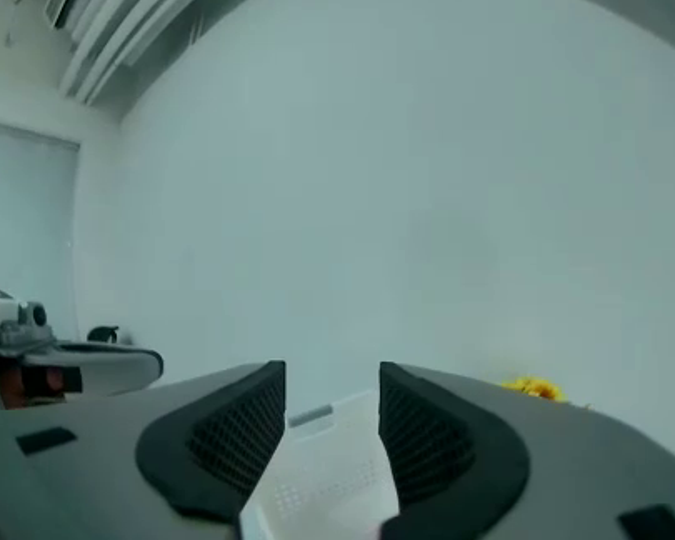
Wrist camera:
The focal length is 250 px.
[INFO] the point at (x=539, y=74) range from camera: 0.427 m
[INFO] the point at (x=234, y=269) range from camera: 0.878 m
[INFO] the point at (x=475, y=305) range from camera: 0.557 m
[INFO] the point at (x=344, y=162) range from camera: 0.674 m
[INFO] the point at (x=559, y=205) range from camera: 0.458 m
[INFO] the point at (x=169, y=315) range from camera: 1.093 m
